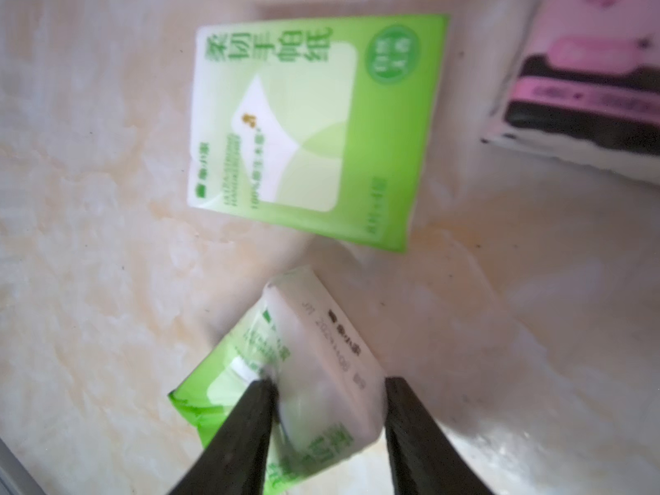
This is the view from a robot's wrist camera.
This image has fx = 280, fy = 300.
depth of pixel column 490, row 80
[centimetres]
approximately 8.2cm
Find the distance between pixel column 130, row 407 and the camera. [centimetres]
approximately 15.8cm
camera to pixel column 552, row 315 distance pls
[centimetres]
approximately 8.4cm
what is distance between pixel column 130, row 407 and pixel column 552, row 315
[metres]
approximately 0.207m
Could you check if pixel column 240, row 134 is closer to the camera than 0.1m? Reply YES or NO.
YES
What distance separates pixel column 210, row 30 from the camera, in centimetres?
approximately 8.0cm
